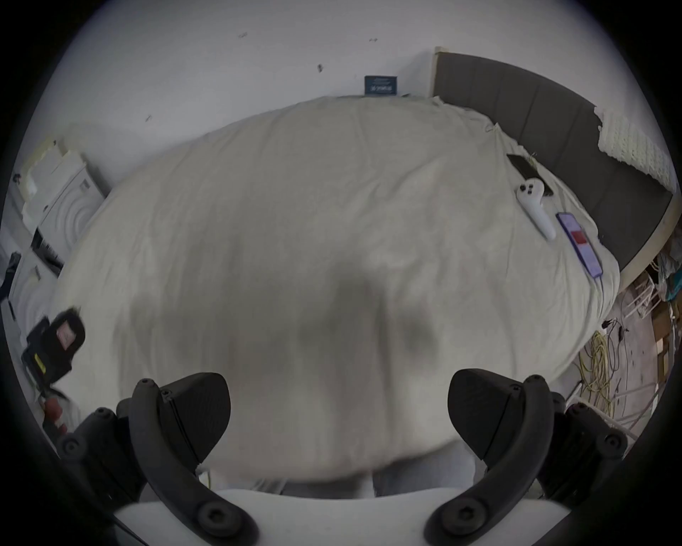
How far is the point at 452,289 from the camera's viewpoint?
0.208m

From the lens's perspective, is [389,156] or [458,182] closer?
[458,182]

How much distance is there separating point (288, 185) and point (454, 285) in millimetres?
297

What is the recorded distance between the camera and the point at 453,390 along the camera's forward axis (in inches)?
3.04

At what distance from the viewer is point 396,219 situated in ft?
0.862

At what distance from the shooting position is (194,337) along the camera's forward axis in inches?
7.56

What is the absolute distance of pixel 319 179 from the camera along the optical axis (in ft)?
1.046

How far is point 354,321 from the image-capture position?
19.7 centimetres

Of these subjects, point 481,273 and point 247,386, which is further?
point 481,273

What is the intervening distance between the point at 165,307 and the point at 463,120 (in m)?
0.905

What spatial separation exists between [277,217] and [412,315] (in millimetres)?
225

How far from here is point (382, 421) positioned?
147 millimetres

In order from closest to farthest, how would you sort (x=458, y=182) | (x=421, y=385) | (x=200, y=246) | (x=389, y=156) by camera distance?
(x=421, y=385)
(x=200, y=246)
(x=458, y=182)
(x=389, y=156)

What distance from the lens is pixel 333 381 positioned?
0.554ft

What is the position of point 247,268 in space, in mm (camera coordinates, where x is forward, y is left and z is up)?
(236, 118, 6)

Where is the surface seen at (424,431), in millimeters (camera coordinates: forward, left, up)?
(138, -76, -144)

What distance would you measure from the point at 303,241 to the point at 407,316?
0.505 feet

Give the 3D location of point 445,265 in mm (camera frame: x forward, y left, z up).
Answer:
(224, -126, 10)

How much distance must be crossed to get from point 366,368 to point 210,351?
16.9 cm

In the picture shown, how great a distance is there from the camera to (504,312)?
0.188 metres

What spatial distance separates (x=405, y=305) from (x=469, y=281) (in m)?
0.091

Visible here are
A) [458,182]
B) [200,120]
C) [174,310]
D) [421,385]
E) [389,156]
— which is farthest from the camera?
[200,120]

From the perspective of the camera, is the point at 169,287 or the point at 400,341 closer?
the point at 400,341
